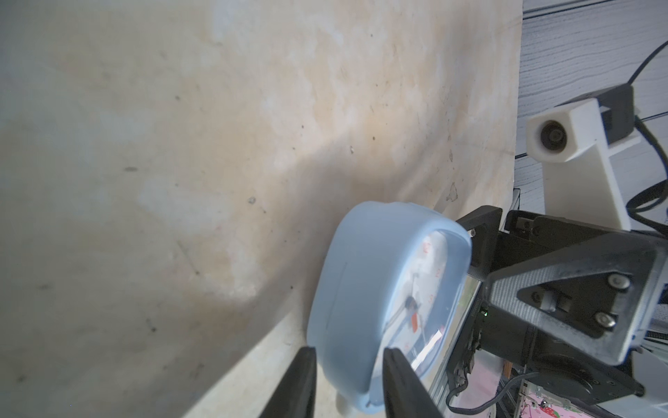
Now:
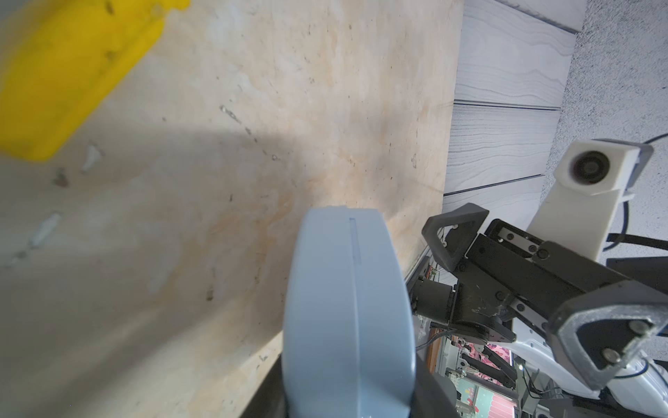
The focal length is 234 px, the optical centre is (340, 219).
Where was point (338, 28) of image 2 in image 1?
[206, 249]
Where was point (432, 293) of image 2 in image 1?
[500, 331]
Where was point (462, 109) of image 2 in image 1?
[540, 24]
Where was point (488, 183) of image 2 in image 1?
hidden
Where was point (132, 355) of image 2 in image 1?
out of view
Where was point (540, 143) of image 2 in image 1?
out of view
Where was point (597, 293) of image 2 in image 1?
moved
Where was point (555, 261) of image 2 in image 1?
moved
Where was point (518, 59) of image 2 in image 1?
out of view
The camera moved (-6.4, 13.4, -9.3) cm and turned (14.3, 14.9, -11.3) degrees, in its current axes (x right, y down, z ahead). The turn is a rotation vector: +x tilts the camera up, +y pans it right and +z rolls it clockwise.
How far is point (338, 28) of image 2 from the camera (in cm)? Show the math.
Same point in image 1: (206, 249)
Lens distortion: small, but non-square pixels can throw off triangulation
Depth by eye ≈ 15.3 cm
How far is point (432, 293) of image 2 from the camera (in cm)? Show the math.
Same point in image 1: (500, 331)
Lens distortion: small, but non-square pixels can throw off triangulation
Depth by eye ≈ 40.3 cm
